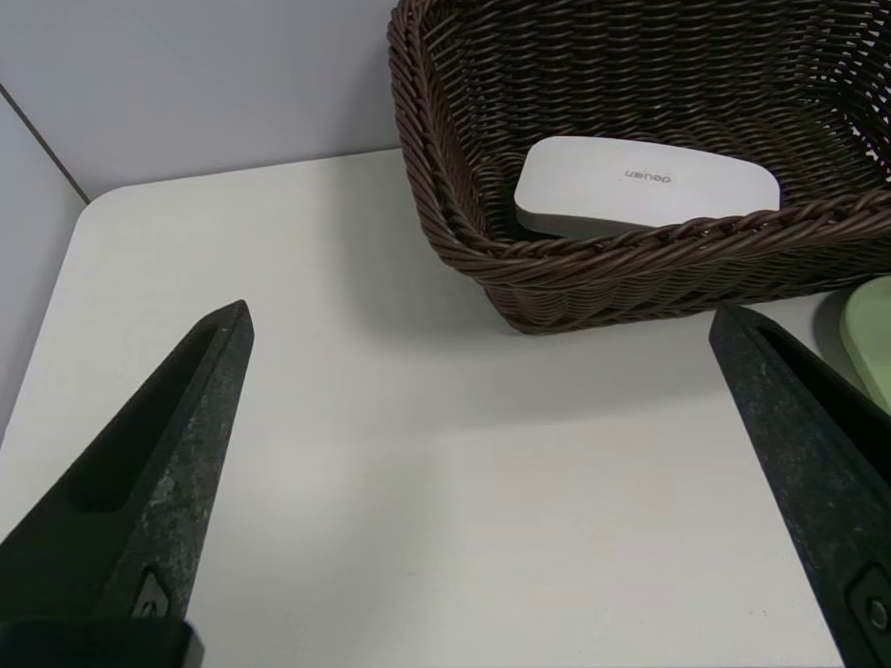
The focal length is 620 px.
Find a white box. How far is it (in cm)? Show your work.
Location: (641, 185)
Edge pixels: (516, 187), (779, 187)
Apparent span = 779 - 516 = 263 px
Physical span ~ 13.2 cm
Distance = focal length * physical span / apparent span = 620 * 13.2 / 263 = 31.1 cm
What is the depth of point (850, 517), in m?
0.080
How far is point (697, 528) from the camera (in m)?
0.257
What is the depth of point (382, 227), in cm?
37.4
